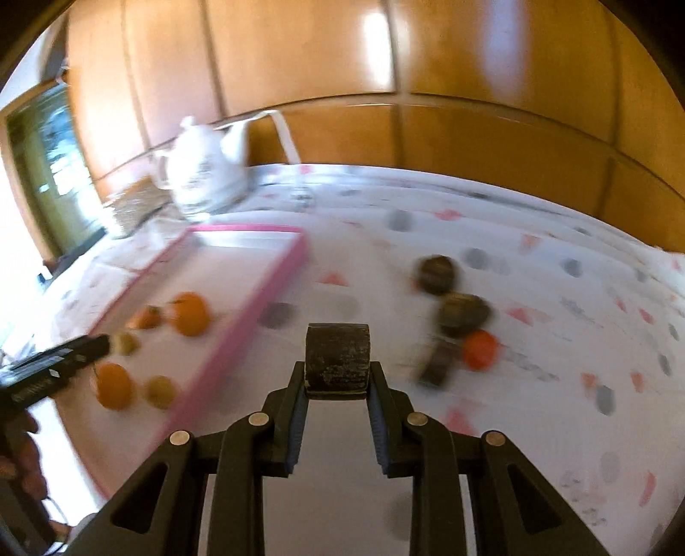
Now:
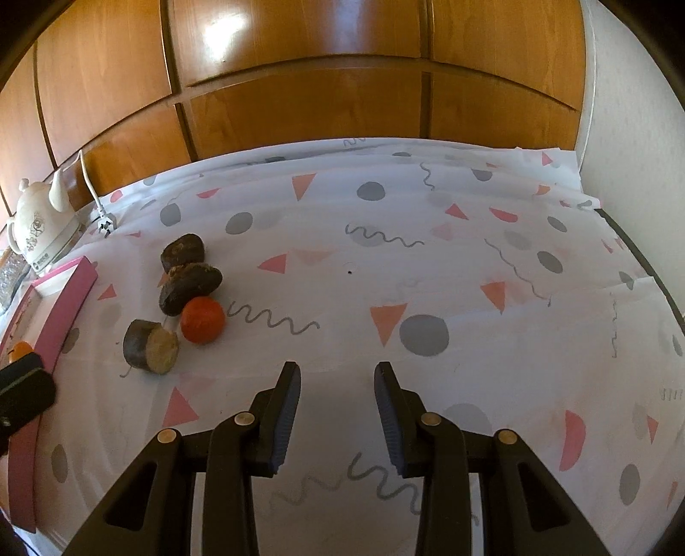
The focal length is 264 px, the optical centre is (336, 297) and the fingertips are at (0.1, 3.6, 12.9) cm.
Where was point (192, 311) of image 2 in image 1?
[481, 342]
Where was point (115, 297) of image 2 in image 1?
[346, 287]
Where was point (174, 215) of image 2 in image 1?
[403, 222]
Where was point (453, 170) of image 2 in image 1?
[624, 267]
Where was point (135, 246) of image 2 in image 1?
[357, 238]
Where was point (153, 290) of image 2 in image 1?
[402, 298]
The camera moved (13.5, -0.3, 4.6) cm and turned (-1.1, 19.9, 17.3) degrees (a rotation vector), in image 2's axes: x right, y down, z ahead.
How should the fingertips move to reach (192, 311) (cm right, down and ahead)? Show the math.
Same point in image 1: (481, 342)
Lens distortion: too large to triangulate
Estimated depth ≈ 14.5 cm
Right of the camera ≈ -8.8 cm
Down from the camera ≈ 0.9 cm
Offset = (right, down, depth) − fingertips = (-8.8, 0.9, 14.5) − (0.1, 3.6, 12.9) = (-8.9, -2.7, 1.6) cm
Between the fingers? no
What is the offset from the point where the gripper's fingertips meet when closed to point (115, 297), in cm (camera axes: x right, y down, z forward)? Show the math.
Same point in image 1: (346, 287)
Lens distortion: too large to triangulate
Estimated depth ≈ 18.6 cm
Right of the camera ≈ -21.1 cm
Down from the camera ≈ 0.0 cm
Offset = (right, down, depth) − fingertips = (-21.1, 0.0, 18.6) − (0.1, 3.6, 12.9) = (-21.2, -3.6, 5.7) cm
Between the fingers? no
